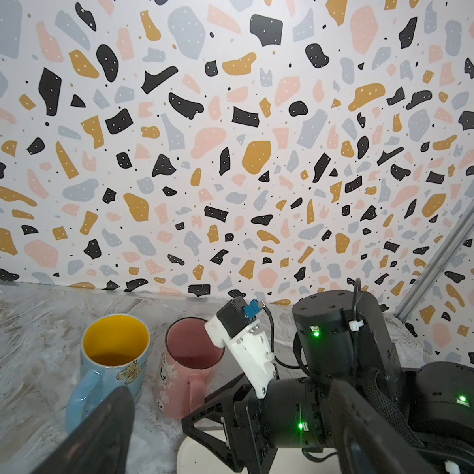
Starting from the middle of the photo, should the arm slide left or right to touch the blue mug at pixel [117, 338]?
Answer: Left
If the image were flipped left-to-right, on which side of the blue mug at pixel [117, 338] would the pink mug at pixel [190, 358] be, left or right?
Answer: Left
